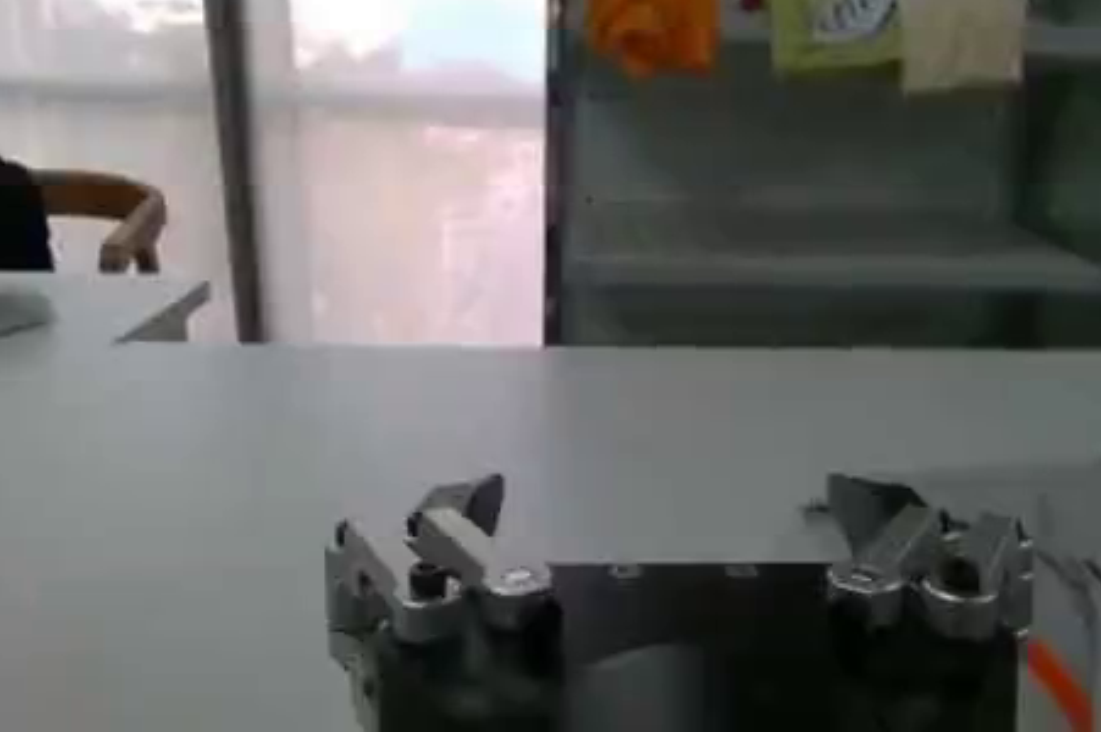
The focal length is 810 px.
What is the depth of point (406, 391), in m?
0.587
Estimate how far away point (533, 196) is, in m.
1.765
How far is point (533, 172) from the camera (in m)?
1.751
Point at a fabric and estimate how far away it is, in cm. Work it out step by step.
Position in the image: (653, 1)
Edge pixels: (587, 18), (718, 18)
Apparent size = 718 - 587 = 131 px
True size ~ 18.6 cm
Distance = focal length * true size / apparent size = 810 * 18.6 / 131 = 115.0 cm
